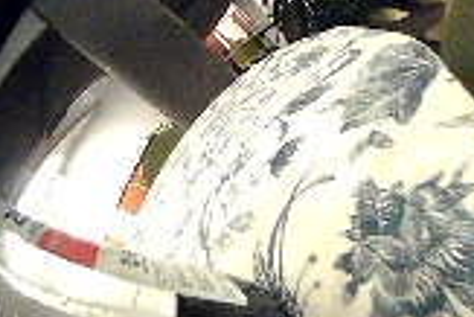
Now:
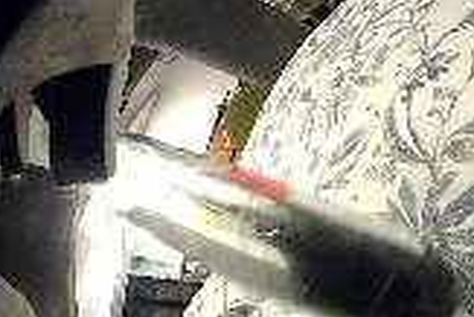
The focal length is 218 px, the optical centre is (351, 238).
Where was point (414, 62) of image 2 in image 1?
[234, 154]
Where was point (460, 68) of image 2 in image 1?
[250, 165]
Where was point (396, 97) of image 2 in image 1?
[215, 186]
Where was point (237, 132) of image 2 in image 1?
[151, 173]
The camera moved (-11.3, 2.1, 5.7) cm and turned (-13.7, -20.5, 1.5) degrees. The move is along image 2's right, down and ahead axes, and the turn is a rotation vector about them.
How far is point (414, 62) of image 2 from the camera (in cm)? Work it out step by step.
In image 1: (234, 154)
Lens distortion: too large to triangulate
Depth by eye ~ 16.6 cm
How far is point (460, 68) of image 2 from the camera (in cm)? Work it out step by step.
In image 1: (250, 165)
Lens distortion: too large to triangulate
Depth by eye ~ 13.0 cm
